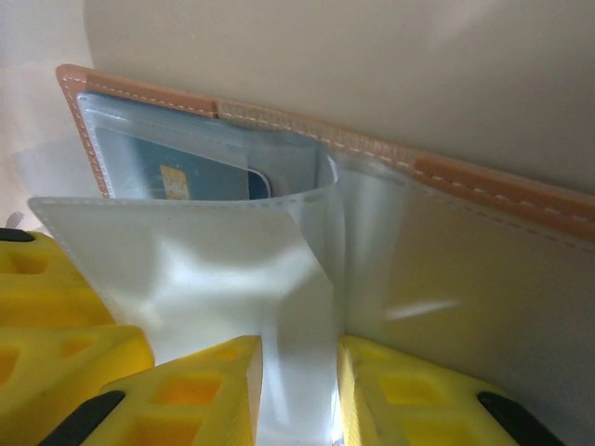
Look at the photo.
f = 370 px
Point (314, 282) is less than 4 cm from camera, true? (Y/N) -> N
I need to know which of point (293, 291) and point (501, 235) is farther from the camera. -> point (293, 291)
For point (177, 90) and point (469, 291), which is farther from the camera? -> point (177, 90)
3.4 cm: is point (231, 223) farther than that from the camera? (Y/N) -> Y
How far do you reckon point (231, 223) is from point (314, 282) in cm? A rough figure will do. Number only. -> 2
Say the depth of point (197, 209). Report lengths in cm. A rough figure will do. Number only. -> 7
